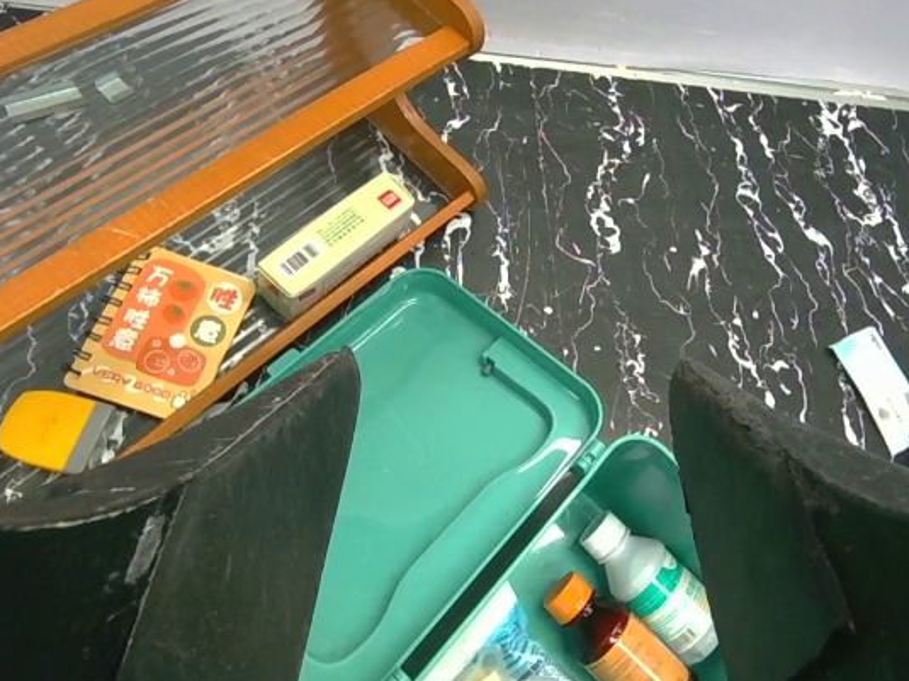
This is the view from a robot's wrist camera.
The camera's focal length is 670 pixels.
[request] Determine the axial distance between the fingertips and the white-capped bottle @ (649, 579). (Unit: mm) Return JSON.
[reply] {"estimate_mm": 44}
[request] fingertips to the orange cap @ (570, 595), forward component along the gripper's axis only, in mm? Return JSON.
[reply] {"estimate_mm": 34}
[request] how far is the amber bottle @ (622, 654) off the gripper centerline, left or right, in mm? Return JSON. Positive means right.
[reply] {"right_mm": 63}
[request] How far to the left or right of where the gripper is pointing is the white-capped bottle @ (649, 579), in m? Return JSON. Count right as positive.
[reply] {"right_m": 0.083}
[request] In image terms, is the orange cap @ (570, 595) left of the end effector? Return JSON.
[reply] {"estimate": false}
